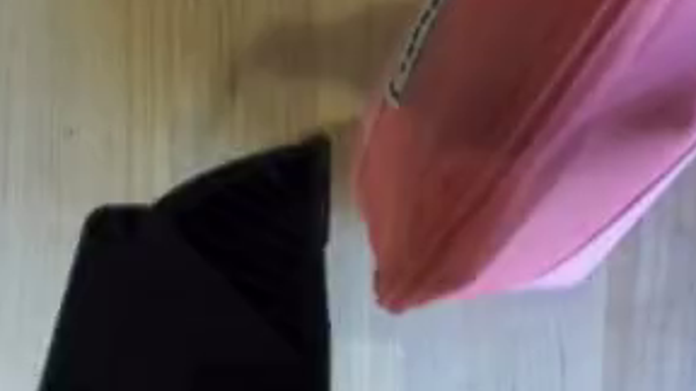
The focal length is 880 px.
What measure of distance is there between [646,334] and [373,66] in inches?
4.52

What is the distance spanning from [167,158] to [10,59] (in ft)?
0.222

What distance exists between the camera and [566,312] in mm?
271

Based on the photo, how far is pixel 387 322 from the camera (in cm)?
28.3

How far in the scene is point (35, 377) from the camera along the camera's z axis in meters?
0.314

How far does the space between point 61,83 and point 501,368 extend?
0.569 ft

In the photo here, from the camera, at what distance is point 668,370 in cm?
26.6

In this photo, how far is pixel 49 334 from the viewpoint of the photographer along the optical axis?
31.1cm

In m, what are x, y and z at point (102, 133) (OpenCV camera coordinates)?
(-0.084, -0.021, 0.298)

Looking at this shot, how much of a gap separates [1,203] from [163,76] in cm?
7.6

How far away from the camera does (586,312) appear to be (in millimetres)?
269

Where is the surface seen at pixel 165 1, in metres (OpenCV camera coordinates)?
(-0.061, -0.065, 0.288)

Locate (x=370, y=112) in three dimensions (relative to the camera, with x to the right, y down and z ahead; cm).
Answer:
(0.7, -2.6, 27.7)

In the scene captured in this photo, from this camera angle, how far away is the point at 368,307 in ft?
0.930

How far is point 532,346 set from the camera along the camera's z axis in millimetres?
274

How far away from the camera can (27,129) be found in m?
0.304
